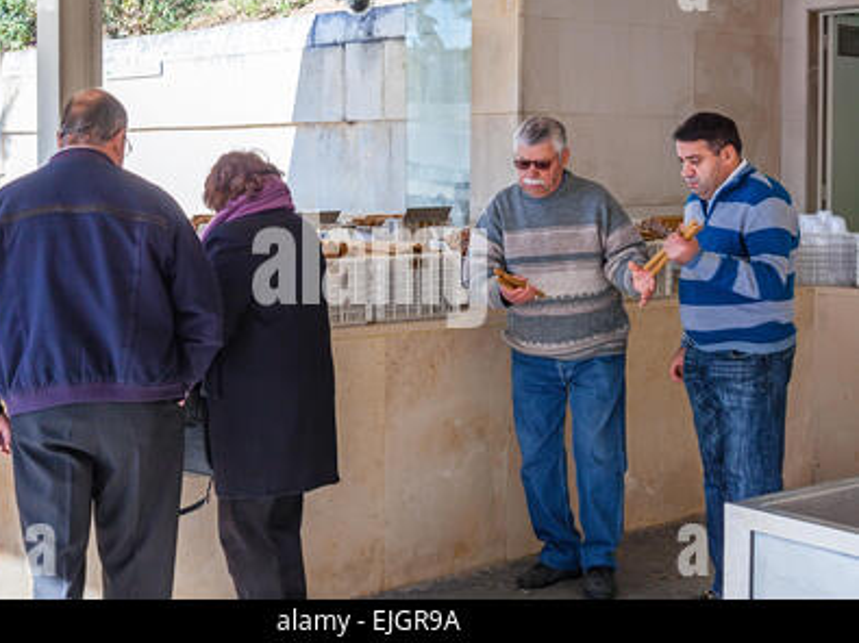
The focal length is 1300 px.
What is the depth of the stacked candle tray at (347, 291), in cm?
483.2
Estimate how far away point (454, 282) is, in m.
5.211
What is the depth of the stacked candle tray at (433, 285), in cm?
514.8
